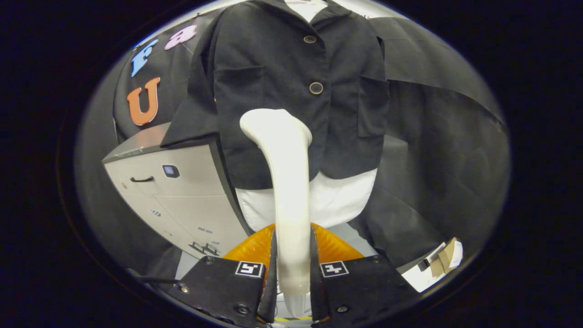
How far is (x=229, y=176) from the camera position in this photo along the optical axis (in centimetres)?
24.9

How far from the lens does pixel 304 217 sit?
11.7 cm

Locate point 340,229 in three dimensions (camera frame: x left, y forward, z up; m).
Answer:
(-0.413, 1.214, -0.621)

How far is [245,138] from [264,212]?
183mm

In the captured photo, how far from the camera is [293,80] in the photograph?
0.19 meters

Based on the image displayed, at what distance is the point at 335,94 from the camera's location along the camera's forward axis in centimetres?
21.6

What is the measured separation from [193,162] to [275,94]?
0.22 metres

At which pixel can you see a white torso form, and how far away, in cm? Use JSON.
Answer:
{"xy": [337, 200], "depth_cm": 33.5}

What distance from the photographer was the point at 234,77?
164mm

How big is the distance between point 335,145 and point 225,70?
0.24 m

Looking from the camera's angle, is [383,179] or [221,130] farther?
[383,179]

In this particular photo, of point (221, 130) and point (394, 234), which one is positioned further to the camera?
point (394, 234)

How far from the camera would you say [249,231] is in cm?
46.1

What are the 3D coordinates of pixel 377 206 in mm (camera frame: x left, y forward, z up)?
(-614, 957, -309)

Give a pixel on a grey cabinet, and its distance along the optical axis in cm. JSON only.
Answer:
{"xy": [182, 200], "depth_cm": 32.5}

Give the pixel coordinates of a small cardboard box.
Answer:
(444, 260)

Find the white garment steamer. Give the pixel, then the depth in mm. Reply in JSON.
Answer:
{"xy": [286, 182], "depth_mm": 123}

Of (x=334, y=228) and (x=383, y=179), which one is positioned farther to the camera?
(x=334, y=228)

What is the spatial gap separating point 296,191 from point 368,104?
9.77 inches

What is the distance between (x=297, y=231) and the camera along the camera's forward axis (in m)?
0.11

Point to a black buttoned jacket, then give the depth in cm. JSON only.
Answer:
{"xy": [291, 86], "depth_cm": 19.3}

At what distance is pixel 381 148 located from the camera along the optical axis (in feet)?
1.02
